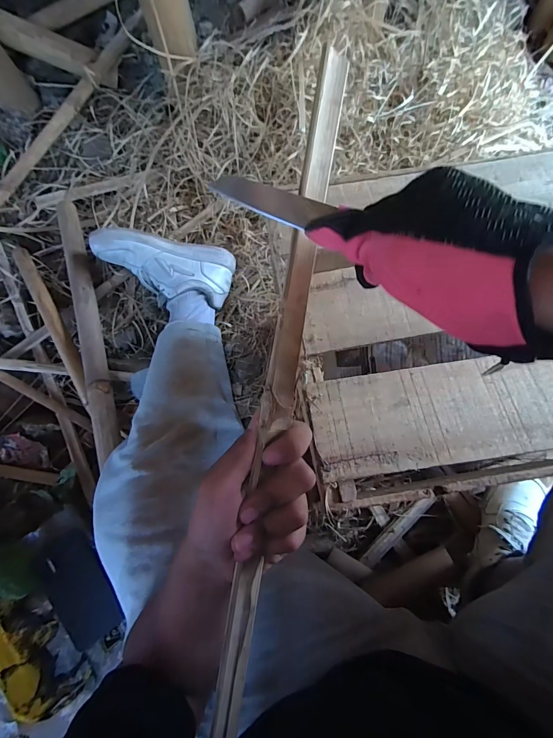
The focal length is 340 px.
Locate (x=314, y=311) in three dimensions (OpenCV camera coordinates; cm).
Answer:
(4.0, -5.8, 34.9)

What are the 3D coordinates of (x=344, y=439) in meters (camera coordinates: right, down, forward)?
(0.061, 0.064, 0.297)

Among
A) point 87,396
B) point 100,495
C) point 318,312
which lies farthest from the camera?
point 87,396

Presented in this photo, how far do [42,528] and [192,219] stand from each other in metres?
0.676

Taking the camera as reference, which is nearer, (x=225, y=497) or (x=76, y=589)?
(x=225, y=497)

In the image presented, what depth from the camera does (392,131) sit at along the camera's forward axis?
2.417 ft

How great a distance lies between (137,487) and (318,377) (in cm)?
31.8

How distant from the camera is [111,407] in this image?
2.003ft

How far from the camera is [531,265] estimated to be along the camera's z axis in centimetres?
14.3

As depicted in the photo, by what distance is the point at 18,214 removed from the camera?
85.8cm

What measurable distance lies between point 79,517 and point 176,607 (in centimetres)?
37.1

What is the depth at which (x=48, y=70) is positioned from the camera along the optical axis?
982 millimetres

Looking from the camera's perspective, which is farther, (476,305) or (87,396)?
(87,396)

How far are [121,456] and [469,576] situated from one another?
1.789ft

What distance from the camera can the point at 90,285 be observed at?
2.392 feet

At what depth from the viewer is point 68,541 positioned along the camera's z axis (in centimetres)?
53.9

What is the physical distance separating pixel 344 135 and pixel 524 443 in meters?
0.731

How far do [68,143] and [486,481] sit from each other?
117.0cm

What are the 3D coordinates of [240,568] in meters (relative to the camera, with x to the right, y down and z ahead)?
(-0.026, 0.144, 0.237)

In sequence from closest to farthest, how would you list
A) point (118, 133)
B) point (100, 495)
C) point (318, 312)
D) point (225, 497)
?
1. point (225, 497)
2. point (318, 312)
3. point (100, 495)
4. point (118, 133)

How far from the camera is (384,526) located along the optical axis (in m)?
0.587

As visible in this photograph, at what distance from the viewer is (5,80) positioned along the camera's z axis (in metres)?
0.875
